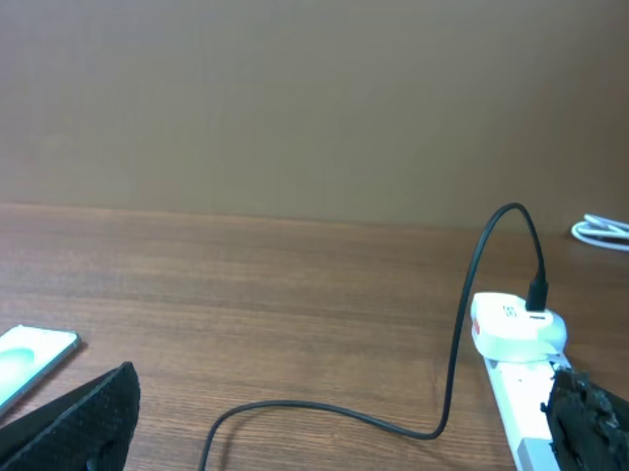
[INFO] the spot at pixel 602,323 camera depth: 41.6 cm
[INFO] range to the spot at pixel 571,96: 53.0 cm
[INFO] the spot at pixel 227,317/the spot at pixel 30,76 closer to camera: the spot at pixel 227,317
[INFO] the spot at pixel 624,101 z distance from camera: 52.4 cm
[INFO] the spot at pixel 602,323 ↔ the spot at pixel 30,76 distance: 77.6 cm
